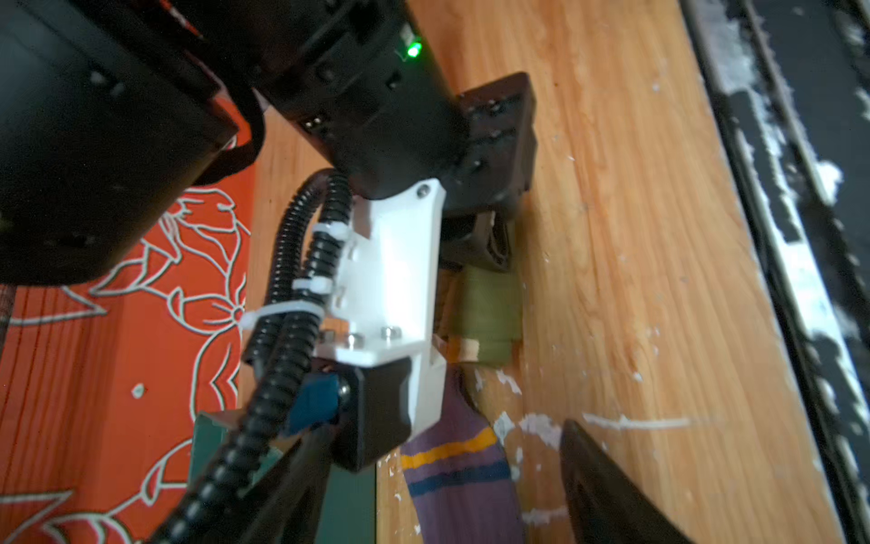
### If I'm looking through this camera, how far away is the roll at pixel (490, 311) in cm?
18.0

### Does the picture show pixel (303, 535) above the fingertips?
no

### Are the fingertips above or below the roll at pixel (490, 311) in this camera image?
below

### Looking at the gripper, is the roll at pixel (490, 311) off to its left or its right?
right

